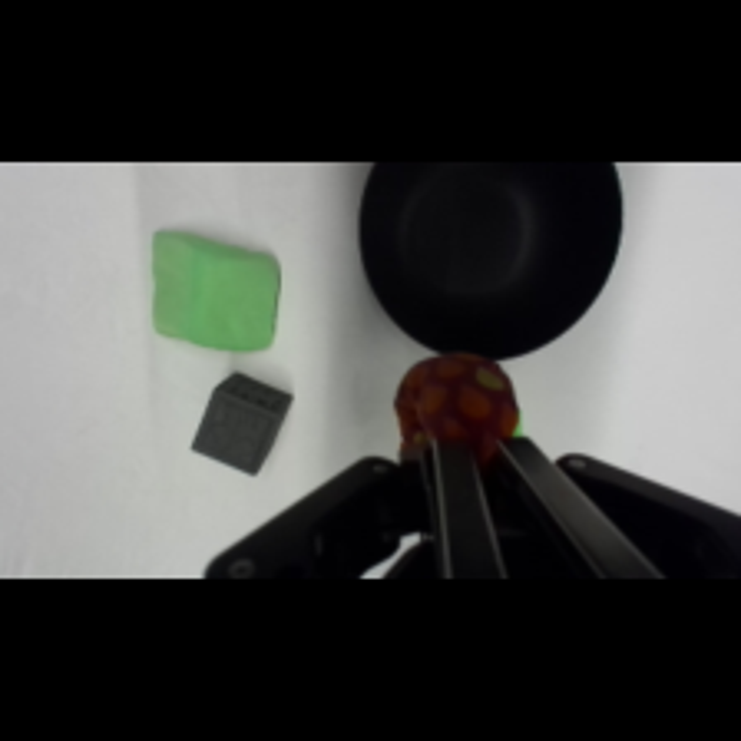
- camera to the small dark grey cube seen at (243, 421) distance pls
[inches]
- It's roughly 12.3 in from the lens.
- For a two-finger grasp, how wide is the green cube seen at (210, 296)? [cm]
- I'd estimate 9.0 cm.
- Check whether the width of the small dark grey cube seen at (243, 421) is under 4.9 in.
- Yes
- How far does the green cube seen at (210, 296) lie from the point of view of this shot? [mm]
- I'd say 296 mm.
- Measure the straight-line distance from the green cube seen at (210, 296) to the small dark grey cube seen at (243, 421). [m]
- I get 0.098 m.
